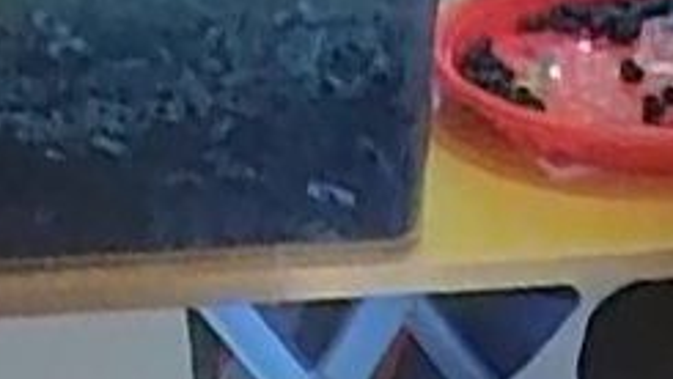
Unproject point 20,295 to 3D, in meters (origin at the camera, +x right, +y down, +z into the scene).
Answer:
(-0.138, 0.046, 0.717)

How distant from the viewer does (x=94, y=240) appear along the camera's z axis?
2.340 ft

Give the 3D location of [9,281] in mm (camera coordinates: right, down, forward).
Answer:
(-142, 40, 714)

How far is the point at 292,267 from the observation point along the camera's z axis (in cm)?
70.6

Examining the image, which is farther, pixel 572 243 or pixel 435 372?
pixel 435 372

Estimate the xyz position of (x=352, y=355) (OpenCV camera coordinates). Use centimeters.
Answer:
(1.2, 11.7, 116.2)

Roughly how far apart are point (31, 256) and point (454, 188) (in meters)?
0.189

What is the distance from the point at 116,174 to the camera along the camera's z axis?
2.285ft

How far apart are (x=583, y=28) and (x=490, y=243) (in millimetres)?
224

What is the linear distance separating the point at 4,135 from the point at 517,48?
311mm

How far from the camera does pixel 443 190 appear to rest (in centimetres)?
73.9

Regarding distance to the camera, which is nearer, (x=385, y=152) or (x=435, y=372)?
(x=385, y=152)

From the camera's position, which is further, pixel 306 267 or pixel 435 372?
pixel 435 372

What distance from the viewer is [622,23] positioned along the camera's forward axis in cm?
91.4

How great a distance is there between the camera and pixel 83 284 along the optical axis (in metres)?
0.716

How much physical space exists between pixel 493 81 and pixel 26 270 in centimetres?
27.3

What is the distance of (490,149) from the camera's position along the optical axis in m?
0.784

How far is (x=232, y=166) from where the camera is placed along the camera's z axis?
0.692 meters

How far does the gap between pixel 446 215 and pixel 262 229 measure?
8.9 cm

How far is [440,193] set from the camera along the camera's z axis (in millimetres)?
739

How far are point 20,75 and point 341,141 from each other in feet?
0.822
